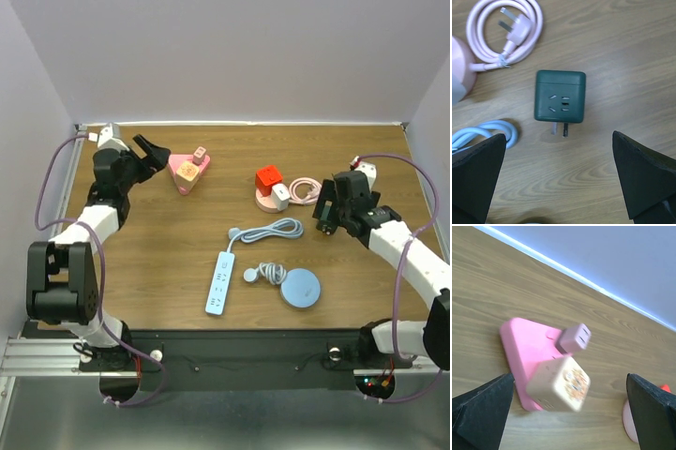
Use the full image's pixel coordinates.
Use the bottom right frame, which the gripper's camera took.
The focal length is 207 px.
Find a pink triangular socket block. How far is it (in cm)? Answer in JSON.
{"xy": [526, 357], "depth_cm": 28.3}
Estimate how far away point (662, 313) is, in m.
0.68
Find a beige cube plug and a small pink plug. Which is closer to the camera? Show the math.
Beige cube plug: at (561, 384), depth ~ 24.6 cm
Small pink plug: at (575, 337), depth ~ 30.4 cm
Comparison: 24.6 < 30.4
Answer: beige cube plug
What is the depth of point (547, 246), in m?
0.41
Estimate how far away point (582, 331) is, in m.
0.32
